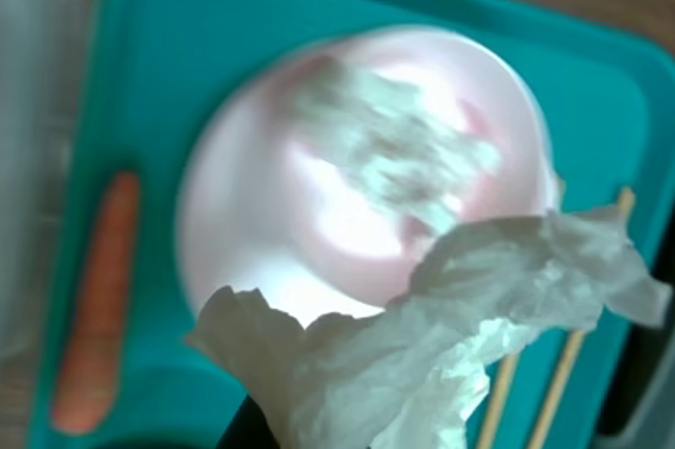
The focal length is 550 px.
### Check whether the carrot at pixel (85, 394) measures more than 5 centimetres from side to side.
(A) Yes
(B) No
B

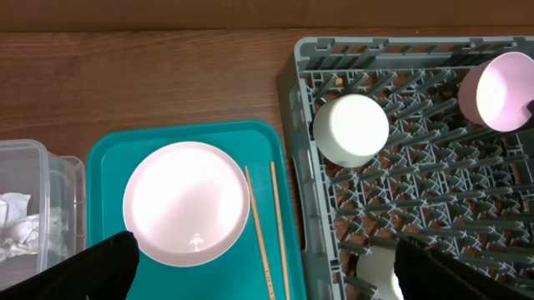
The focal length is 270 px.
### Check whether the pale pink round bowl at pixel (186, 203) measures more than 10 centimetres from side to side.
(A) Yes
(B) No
A

